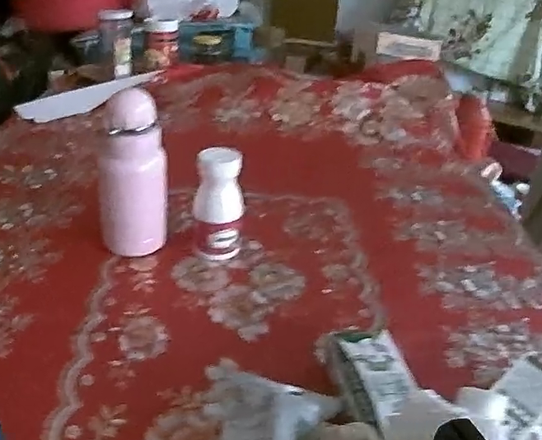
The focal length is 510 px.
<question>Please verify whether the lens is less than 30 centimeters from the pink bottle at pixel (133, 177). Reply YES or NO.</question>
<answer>NO</answer>
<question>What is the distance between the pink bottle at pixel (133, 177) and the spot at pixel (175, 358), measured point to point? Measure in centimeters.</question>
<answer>The distance is about 17.5 centimeters.</answer>
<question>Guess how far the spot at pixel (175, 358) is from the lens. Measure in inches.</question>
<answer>That's 15.4 inches.</answer>
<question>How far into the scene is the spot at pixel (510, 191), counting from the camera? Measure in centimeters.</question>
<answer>Estimated at 147.3 centimeters.</answer>
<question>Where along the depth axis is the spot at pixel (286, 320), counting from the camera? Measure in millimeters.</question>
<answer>It's about 448 millimeters away.</answer>
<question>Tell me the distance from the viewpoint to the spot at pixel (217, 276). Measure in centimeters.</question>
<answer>I'd say 49.3 centimeters.</answer>
